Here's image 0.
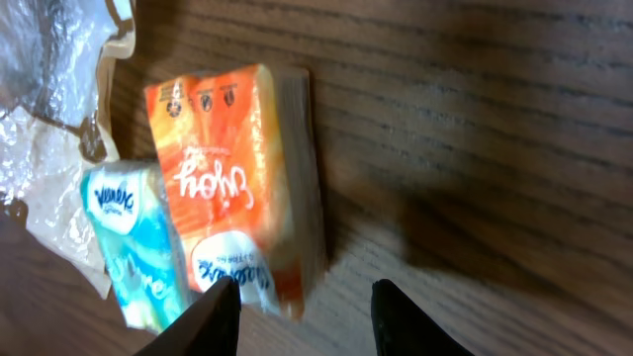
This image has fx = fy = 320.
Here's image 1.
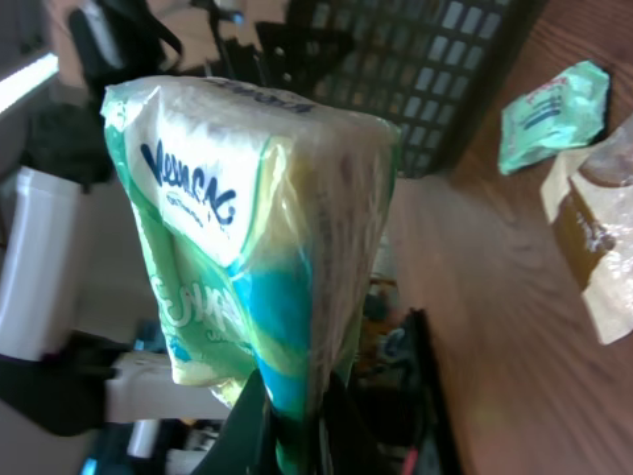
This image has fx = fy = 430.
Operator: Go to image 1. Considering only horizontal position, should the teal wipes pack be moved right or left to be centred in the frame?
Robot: Left.
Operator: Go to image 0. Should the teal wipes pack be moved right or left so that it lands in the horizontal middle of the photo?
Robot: Right.
